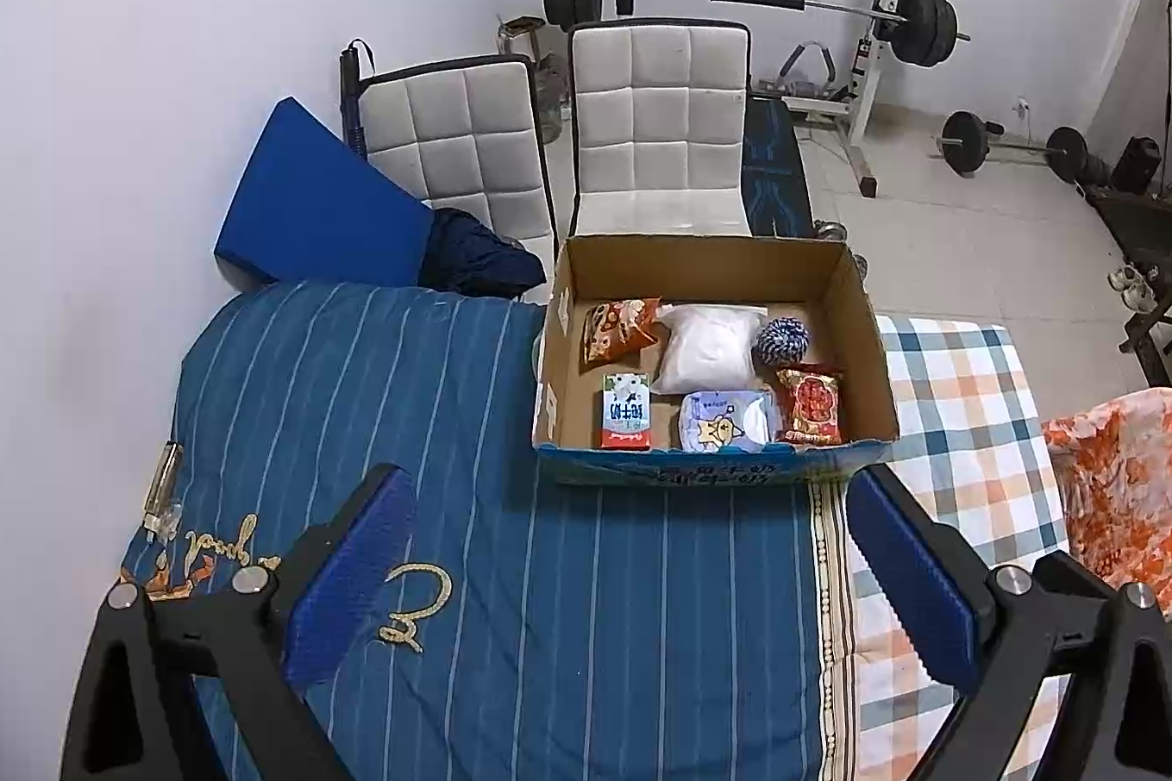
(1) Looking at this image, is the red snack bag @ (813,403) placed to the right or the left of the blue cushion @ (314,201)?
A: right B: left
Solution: A
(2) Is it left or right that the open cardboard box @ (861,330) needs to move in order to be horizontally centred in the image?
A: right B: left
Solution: B
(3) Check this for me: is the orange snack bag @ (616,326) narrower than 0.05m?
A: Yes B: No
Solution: B
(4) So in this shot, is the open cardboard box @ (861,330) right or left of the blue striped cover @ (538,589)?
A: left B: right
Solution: B
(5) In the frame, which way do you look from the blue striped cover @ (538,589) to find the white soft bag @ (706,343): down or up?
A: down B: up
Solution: B
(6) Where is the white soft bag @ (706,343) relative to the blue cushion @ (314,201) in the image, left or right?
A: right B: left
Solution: A
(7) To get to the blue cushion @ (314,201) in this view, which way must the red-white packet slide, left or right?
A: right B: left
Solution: B
